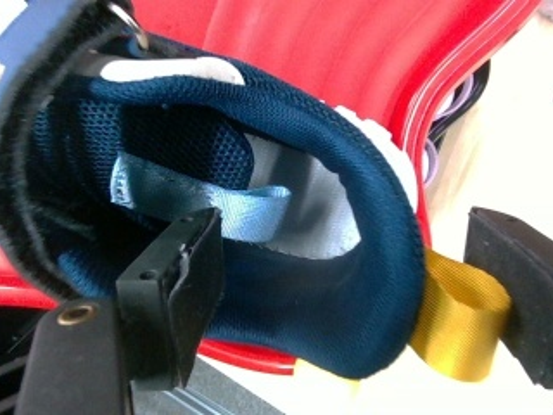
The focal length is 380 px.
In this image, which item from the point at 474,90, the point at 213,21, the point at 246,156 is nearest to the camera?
the point at 246,156

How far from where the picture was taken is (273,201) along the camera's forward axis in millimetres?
142

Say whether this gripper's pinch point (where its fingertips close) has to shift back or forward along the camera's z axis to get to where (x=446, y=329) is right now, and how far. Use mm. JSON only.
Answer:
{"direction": "back", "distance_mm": 37}

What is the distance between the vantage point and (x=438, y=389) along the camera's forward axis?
0.475 m

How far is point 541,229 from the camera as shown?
0.419 metres

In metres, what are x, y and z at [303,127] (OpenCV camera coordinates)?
(0.007, -0.020, 0.095)

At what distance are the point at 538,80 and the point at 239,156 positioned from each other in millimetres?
447

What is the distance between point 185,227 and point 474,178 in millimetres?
440

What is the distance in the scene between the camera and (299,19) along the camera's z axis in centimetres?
16.3

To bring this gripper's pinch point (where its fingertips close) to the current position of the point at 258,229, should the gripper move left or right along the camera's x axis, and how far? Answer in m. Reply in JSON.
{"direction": "left", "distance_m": 0.025}

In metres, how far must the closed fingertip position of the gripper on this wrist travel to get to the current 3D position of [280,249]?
0.050

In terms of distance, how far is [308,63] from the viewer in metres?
0.170

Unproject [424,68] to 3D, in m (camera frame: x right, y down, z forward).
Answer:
(0.070, -0.065, 0.171)

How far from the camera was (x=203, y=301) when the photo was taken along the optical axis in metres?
0.086

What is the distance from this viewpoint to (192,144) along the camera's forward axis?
0.111 meters

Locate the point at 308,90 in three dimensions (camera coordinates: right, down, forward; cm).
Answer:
(1.5, -5.4, 17.4)

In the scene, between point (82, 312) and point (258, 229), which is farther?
point (258, 229)

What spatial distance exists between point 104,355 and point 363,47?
0.532ft

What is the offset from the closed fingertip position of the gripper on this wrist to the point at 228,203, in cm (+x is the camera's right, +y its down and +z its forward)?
(-3.4, -0.9, 1.0)

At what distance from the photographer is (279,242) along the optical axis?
0.157 m

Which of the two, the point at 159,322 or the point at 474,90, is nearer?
the point at 159,322

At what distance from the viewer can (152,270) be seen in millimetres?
71

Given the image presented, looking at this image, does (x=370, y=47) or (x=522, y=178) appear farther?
(x=522, y=178)

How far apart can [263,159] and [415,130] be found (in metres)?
0.079

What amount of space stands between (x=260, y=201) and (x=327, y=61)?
80 millimetres

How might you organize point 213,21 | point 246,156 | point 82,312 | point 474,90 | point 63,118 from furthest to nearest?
point 474,90
point 213,21
point 246,156
point 63,118
point 82,312

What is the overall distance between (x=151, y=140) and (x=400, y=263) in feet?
0.249
